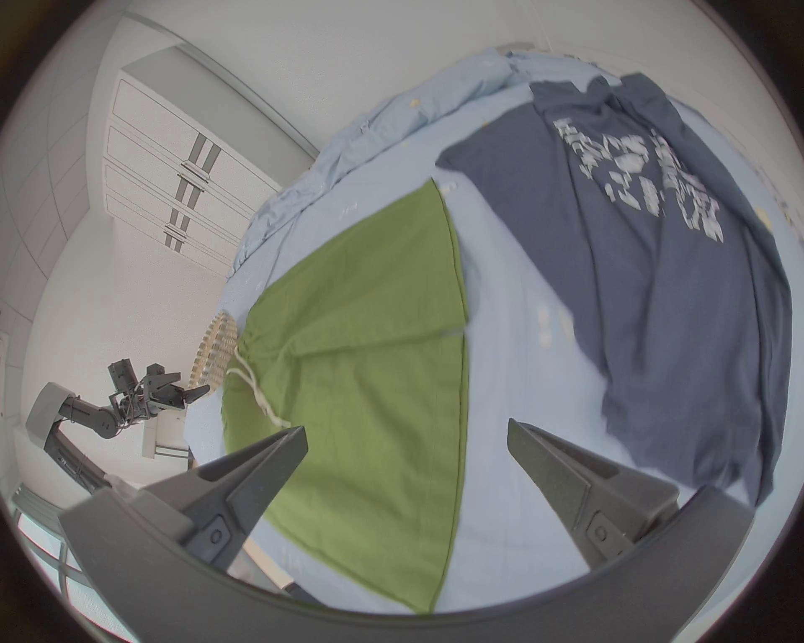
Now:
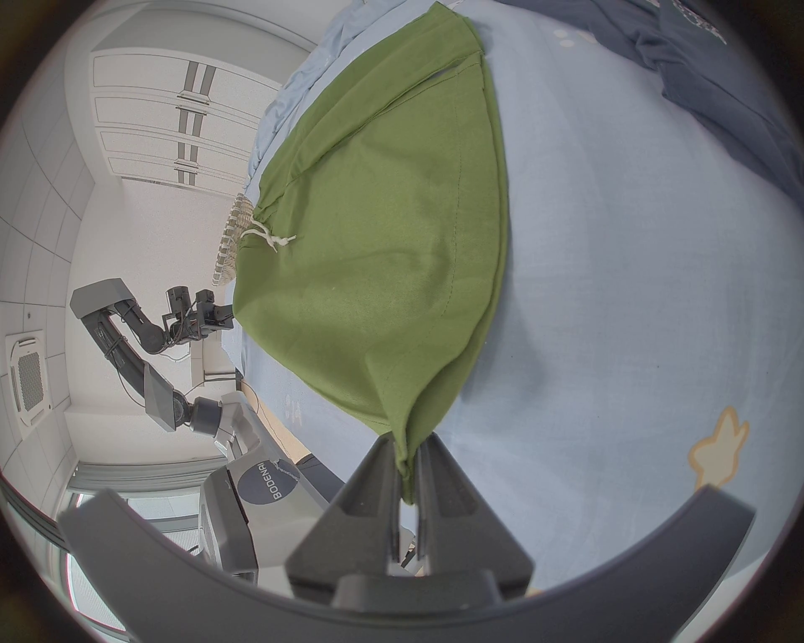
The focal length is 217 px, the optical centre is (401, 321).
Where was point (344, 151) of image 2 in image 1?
[335, 360]
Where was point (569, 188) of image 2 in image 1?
[499, 497]
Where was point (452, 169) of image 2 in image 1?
[428, 458]
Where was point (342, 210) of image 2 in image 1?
[337, 432]
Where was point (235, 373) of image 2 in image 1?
[188, 452]
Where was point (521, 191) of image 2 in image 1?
[470, 492]
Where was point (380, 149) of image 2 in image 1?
[371, 395]
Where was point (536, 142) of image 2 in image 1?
[487, 457]
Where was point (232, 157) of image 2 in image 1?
[220, 237]
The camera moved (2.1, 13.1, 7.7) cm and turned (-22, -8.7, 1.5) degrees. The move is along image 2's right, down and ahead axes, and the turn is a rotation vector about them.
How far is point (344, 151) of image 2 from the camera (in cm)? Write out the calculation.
Same point in image 1: (335, 360)
Lens distortion: too large to triangulate
Depth ≈ 19.4 cm
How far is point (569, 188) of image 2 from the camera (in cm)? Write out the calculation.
Same point in image 1: (499, 497)
Lens distortion: too large to triangulate
Depth ≈ 7.0 cm
